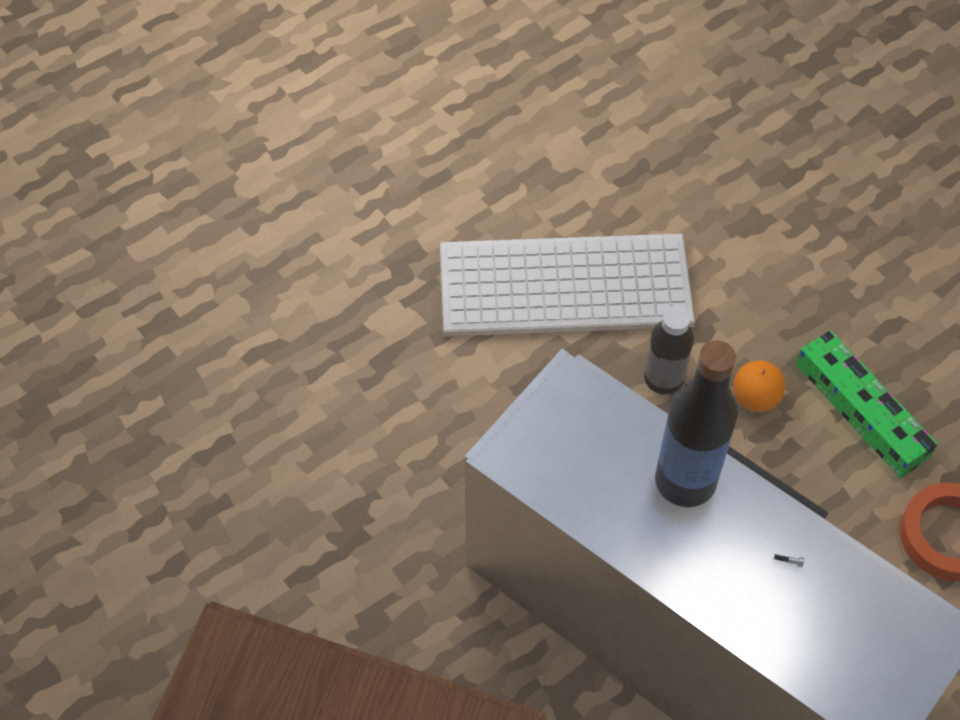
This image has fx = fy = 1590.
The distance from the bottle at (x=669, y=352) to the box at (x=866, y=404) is 0.24 metres.
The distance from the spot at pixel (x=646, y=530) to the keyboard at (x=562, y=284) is 0.50 metres.
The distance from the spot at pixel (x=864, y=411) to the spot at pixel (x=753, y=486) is 0.35 metres.
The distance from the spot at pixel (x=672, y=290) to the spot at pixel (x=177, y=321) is 0.60 metres.
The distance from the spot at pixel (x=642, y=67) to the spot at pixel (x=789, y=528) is 0.83 metres.
